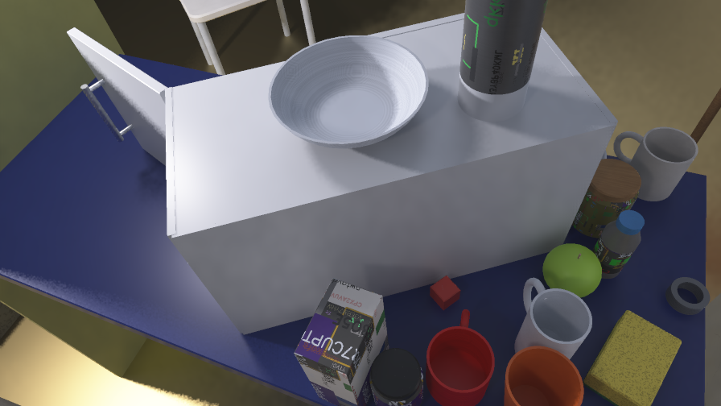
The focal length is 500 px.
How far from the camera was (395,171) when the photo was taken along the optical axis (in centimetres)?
53.0

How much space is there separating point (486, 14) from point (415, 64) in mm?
122

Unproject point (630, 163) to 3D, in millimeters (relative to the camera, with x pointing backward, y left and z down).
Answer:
(-788, -427, -63)

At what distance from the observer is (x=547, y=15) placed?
225.9 cm

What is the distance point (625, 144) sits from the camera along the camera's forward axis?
5.838ft

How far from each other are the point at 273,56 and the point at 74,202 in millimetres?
1529

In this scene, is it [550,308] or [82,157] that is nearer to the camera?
[550,308]

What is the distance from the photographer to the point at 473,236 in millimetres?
655

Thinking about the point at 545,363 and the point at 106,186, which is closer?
the point at 545,363

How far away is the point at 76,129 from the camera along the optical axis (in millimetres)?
1008

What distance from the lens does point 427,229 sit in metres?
0.612

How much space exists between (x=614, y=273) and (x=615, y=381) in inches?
6.51

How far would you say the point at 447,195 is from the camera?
1.857 feet

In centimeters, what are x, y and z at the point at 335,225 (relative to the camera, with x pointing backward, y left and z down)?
(-55.8, 2.7, 2.5)

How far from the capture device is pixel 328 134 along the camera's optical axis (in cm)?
56.4

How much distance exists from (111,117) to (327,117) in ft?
2.129
